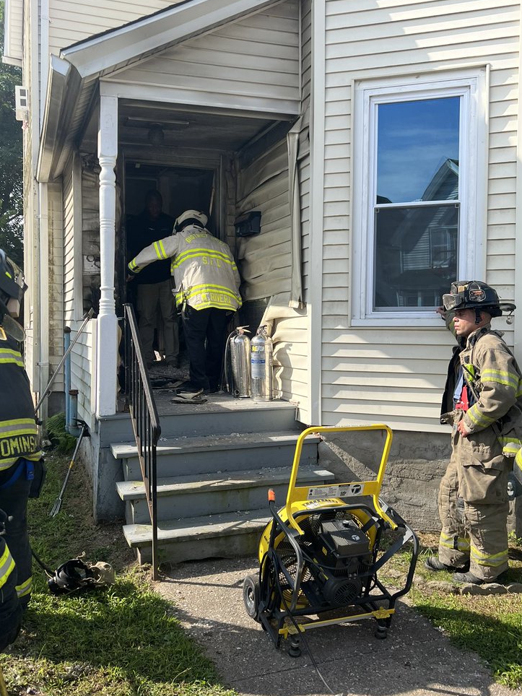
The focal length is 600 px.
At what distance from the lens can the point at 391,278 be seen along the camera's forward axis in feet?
18.2

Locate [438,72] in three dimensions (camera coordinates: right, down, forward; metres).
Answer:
(1.57, -2.44, 5.34)

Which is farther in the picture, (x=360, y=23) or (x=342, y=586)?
(x=360, y=23)

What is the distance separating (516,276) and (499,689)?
3.25 meters

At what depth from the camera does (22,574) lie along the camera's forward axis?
131 inches

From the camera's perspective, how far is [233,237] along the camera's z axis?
8.00 meters

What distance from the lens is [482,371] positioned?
4.17 metres

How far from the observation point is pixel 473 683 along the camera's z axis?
3.18m

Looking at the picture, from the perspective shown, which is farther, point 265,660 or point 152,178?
point 152,178

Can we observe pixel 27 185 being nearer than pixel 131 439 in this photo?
No

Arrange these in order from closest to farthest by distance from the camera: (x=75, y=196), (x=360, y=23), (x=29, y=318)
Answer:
(x=360, y=23), (x=75, y=196), (x=29, y=318)

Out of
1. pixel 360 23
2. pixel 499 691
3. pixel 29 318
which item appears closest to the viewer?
pixel 499 691

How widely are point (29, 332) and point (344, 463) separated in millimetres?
8093

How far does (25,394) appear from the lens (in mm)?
3280

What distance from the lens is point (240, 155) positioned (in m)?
7.86

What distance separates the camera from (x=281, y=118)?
611 centimetres

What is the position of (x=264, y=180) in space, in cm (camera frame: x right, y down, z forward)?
(4, -196, 702)

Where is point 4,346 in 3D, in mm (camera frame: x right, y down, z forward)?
(-1426, -10, 3327)

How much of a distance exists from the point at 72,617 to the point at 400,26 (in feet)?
17.9

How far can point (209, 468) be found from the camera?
5.27 metres

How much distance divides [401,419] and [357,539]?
7.57 ft

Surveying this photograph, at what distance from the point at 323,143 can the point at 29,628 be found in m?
4.59

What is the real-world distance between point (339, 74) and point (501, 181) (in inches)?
70.1
